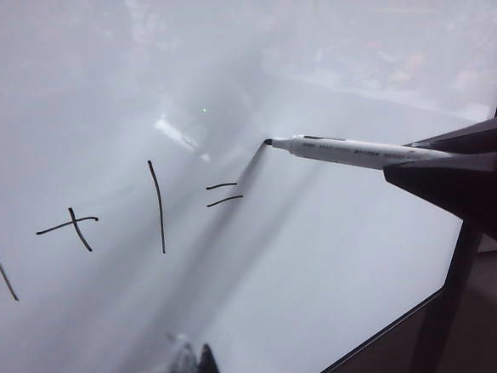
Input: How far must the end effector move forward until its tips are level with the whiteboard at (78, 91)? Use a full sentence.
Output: The whiteboard at (78, 91) lies ahead of the gripper tips, along the gripper axis, by 13.7 cm.
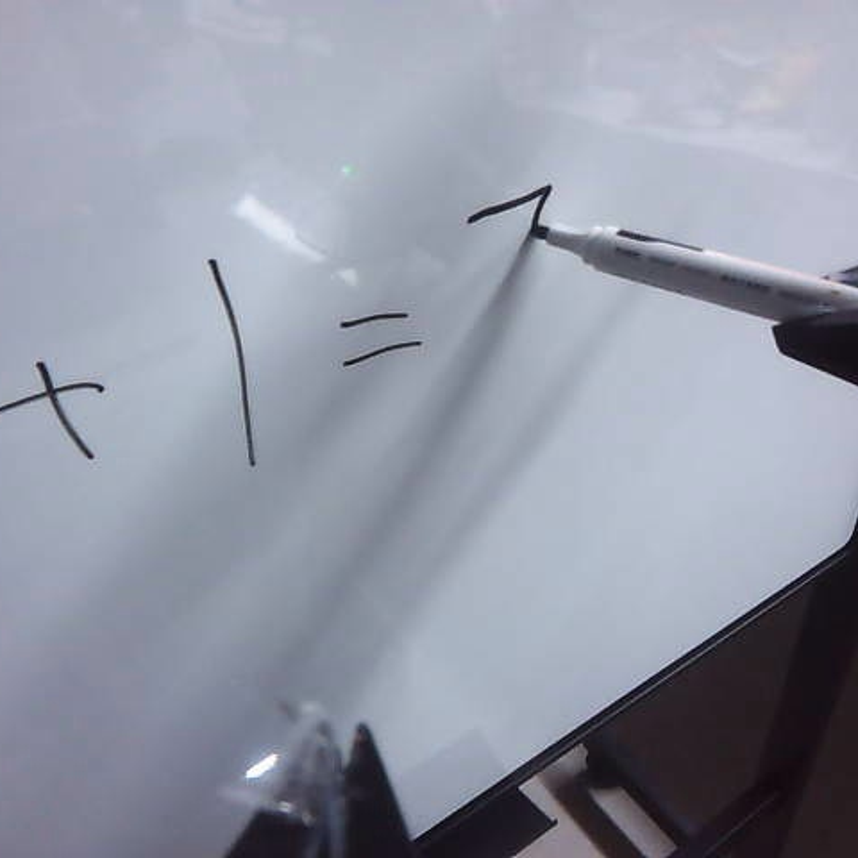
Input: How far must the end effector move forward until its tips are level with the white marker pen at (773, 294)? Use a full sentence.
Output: The white marker pen at (773, 294) lies ahead of the gripper tips, along the gripper axis, by 16.7 cm.
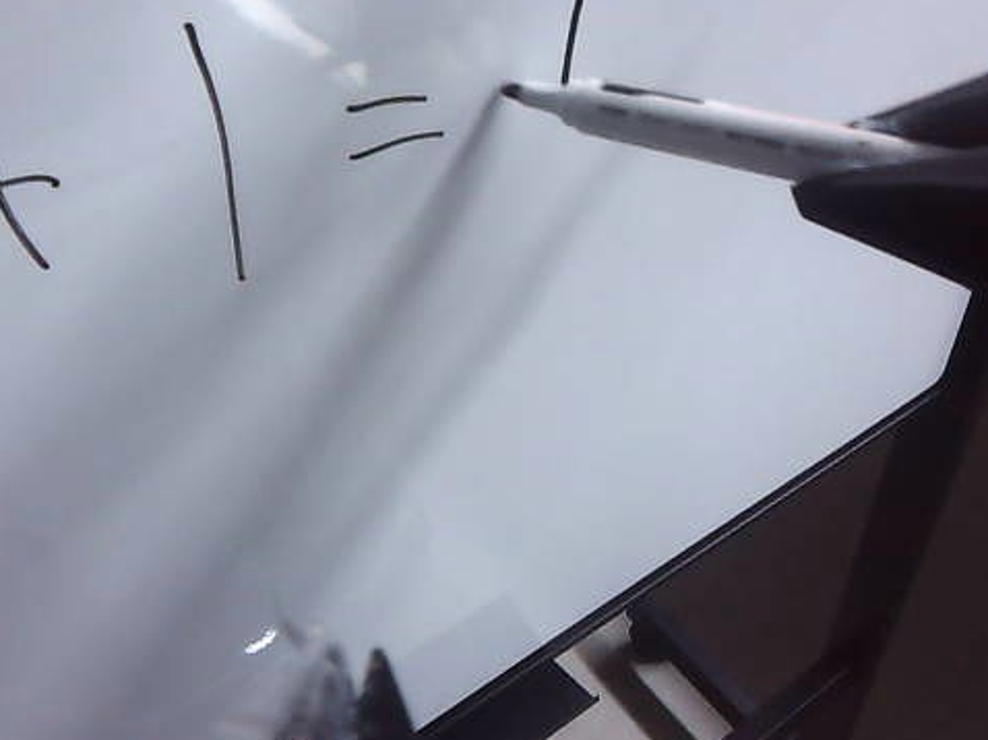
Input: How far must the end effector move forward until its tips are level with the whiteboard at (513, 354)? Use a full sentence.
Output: The whiteboard at (513, 354) lies ahead of the gripper tips, along the gripper axis, by 22.6 cm.
